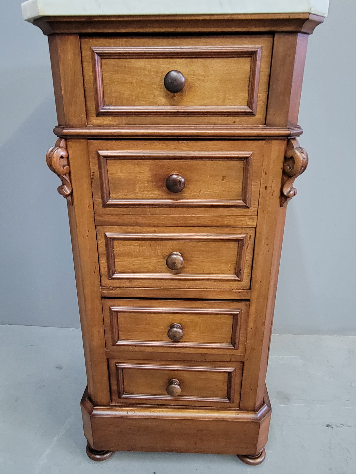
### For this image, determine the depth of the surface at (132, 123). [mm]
769 millimeters

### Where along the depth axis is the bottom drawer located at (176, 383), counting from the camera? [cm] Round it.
92 centimeters

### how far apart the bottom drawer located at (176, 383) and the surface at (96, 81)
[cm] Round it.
55 centimeters

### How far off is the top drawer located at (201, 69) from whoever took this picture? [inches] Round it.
29 inches

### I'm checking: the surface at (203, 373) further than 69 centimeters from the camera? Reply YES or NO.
YES

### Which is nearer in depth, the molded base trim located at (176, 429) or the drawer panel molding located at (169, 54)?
the drawer panel molding

